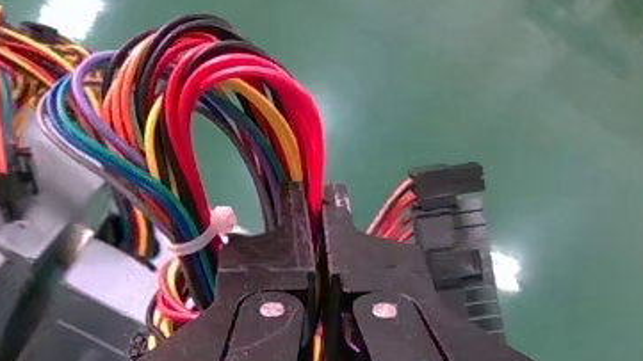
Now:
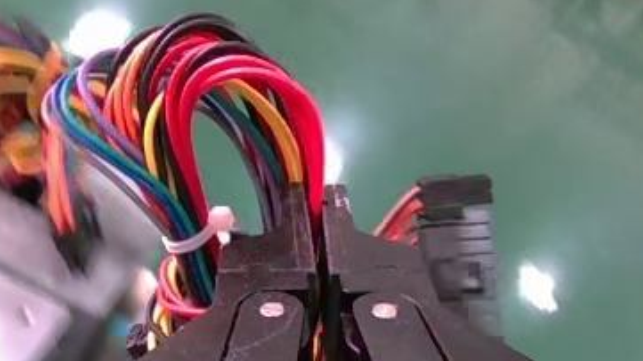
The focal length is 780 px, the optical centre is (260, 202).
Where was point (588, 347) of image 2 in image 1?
[554, 327]
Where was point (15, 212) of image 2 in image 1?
out of view
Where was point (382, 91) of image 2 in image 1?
[352, 72]
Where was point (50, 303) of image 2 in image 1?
out of view
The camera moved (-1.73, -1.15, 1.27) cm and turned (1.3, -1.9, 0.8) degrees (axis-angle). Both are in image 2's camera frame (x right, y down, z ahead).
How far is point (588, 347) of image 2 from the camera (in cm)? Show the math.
Match in image 1: (554, 327)
Lens distortion: small
Corrected for the turn = (554, 327) rotated by (-1.3, 1.9, -0.8) degrees = (587, 343)
Parallax in y = 343 - 347 = -4 px, too small to triangulate
Depth ≈ 215.6 cm
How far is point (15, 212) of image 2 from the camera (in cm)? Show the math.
Match in image 1: out of view, so can't triangulate
Depth ≈ 30.3 cm
